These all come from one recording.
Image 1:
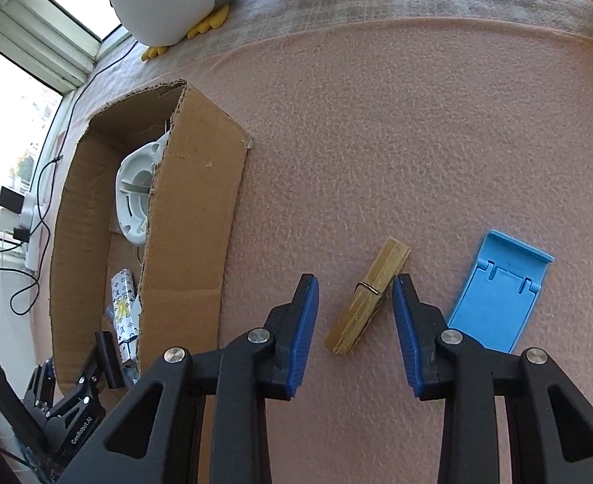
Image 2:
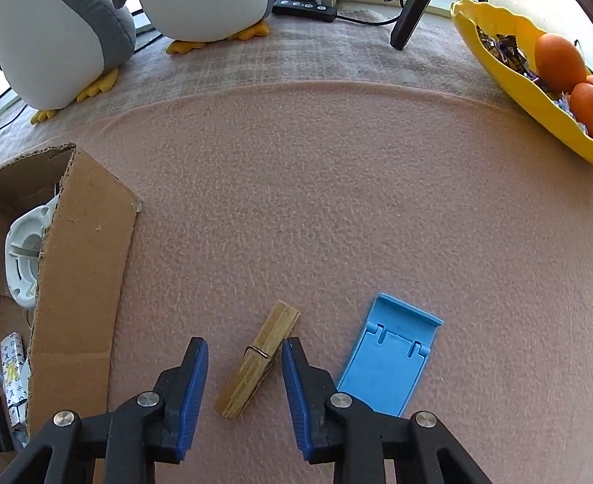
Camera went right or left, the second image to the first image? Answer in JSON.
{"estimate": "left"}

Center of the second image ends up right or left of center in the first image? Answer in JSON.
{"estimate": "right"}

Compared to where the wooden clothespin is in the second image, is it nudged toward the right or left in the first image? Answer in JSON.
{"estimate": "right"}

